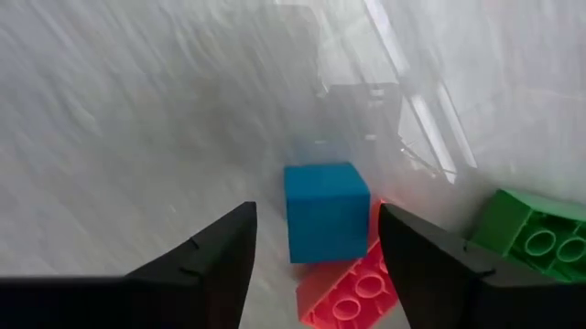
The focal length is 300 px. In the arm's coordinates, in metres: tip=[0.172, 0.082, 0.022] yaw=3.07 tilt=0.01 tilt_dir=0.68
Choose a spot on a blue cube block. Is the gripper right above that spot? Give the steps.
Blue cube block: pixel (326, 210)
Going straight down, the gripper lands at: (321, 215)
Offset right in the picture ~ 0.002 m
Offset up in the picture ~ 0.003 m
Picture right, in the arm's axes = (cos(yaw), sin(yaw)) = (cos(3.07), sin(3.07)) = (-0.997, 0.072)
Picture up, in the arm's axes = (-sin(yaw), cos(yaw)) = (-0.072, -0.997)
Move = offset right * picture right + offset up * picture up = 0.002 * (-0.997, 0.072) + 0.003 * (-0.072, -0.997) = (-0.002, -0.003) m
Target = tip + move = (0.172, 0.082) + (-0.002, -0.003) = (0.170, 0.079) m
Length of the move = sqrt((-0.002)**2 + (-0.003)**2) = 0.004 m
Lined up (within 0.02 m)? 0.004 < 0.02, so yes
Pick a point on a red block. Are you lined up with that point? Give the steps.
Red block: pixel (352, 292)
Going straight down, the gripper lands at: (321, 215)
Offset right in the picture ~ 0.017 m
Offset up in the picture ~ -0.046 m
Picture right, in the arm's axes = (cos(yaw), sin(yaw)) = (cos(3.07), sin(3.07)) = (-0.997, 0.072)
Picture up, in the arm's axes = (-sin(yaw), cos(yaw)) = (-0.072, -0.997)
Move = offset right * picture right + offset up * picture up = 0.017 * (-0.997, 0.072) + (-0.046) * (-0.072, -0.997) = (-0.014, 0.047) m
Target = tip + move = (0.172, 0.082) + (-0.014, 0.047) = (0.158, 0.129) m
Length of the move = sqrt((-0.014)**2 + 0.047**2) = 0.049 m
Lined up (within 0.02 m)? 0.049 >= 0.02, so no
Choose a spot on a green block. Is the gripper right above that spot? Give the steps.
Green block: pixel (540, 232)
Going straight down, the gripper lands at: (321, 215)
Offset right in the picture ~ 0.094 m
Offset up in the picture ~ -0.014 m
Picture right, in the arm's axes = (cos(yaw), sin(yaw)) = (cos(3.07), sin(3.07)) = (-0.997, 0.072)
Picture up, in the arm's axes = (-sin(yaw), cos(yaw)) = (-0.072, -0.997)
Move = offset right * picture right + offset up * picture up = 0.094 * (-0.997, 0.072) + (-0.014) * (-0.072, -0.997) = (-0.093, 0.021) m
Target = tip + move = (0.172, 0.082) + (-0.093, 0.021) = (0.079, 0.103) m
Length of the move = sqrt((-0.093)**2 + 0.021**2) = 0.095 m
Lined up (within 0.02 m)? 0.095 >= 0.02, so no
